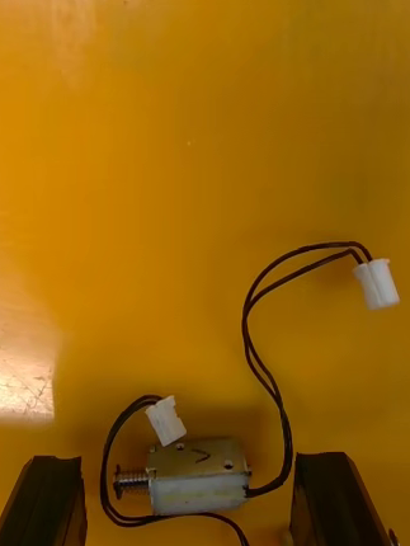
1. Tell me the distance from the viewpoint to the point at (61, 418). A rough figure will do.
Roughly 4 in.
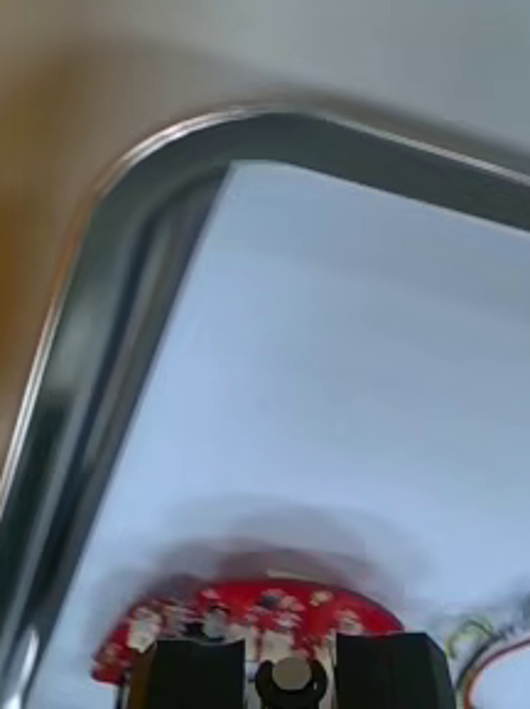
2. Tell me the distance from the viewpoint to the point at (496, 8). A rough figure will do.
Roughly 8 in.
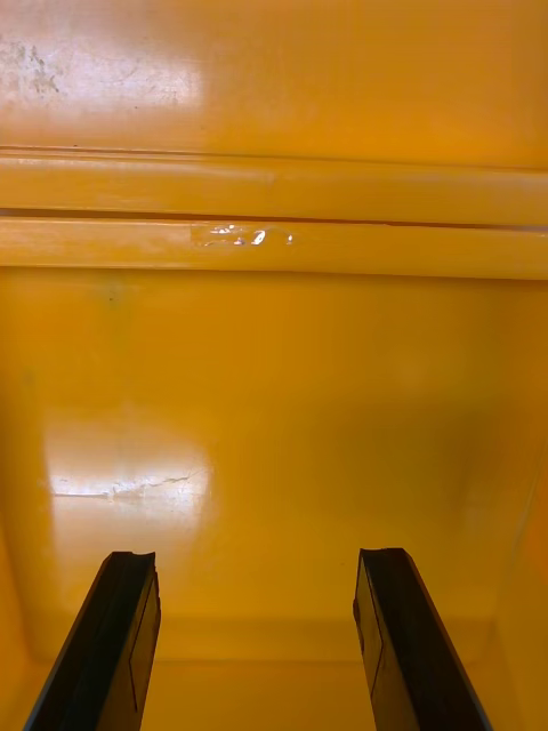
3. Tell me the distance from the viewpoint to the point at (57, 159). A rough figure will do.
Roughly 5 in.
